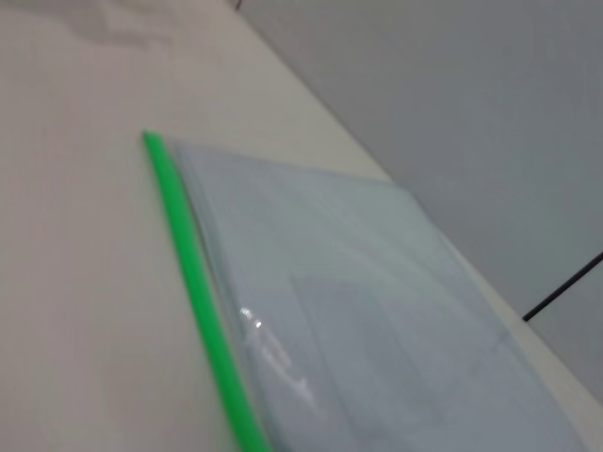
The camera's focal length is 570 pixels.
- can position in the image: no can visible
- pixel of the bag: <378, 321>
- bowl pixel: no bowl in view
